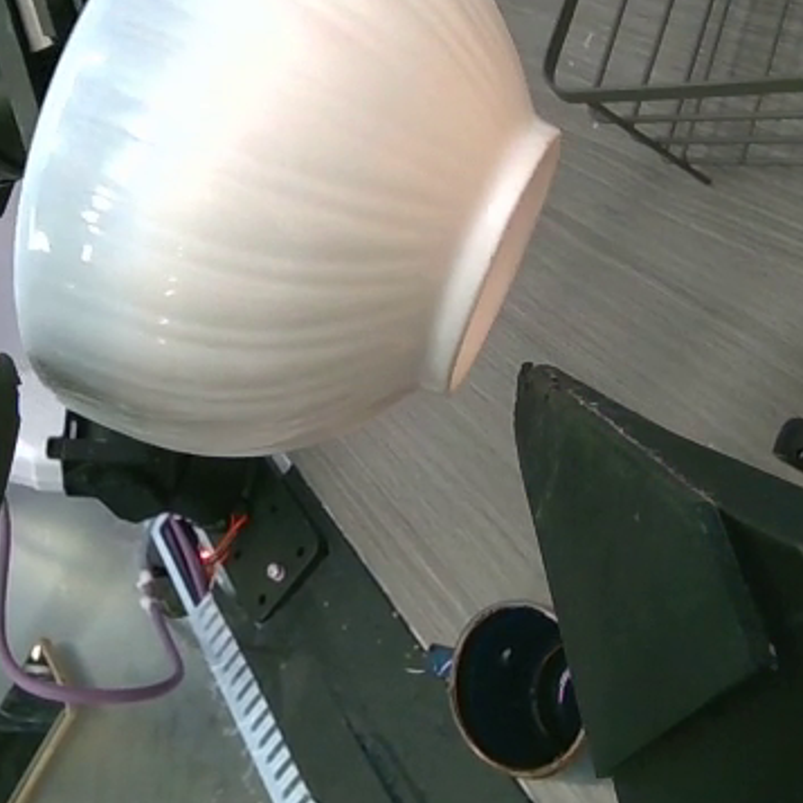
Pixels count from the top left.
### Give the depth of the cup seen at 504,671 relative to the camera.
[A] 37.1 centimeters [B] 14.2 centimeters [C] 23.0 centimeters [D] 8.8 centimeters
[A] 37.1 centimeters

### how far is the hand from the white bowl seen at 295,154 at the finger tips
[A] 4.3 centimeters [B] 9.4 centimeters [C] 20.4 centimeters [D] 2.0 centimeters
[A] 4.3 centimeters

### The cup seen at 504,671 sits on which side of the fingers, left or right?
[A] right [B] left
[A] right

